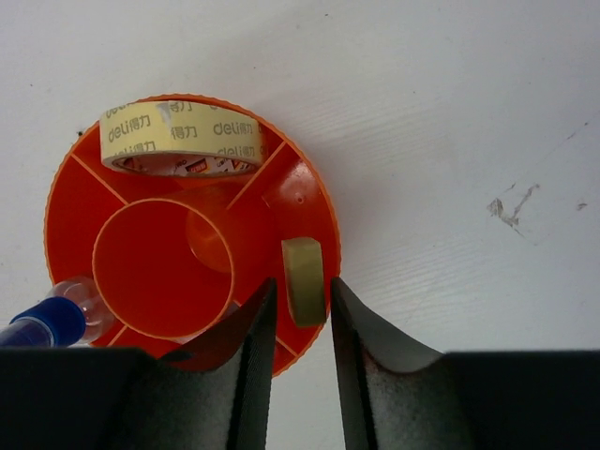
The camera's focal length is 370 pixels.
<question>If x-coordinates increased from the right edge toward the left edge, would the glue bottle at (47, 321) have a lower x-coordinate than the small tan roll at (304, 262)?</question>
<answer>no</answer>
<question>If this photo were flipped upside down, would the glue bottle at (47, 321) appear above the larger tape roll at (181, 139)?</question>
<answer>yes</answer>
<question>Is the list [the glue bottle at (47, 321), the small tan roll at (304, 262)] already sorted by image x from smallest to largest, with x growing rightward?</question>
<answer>yes</answer>
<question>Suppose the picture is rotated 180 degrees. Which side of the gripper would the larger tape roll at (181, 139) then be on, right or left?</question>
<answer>right</answer>
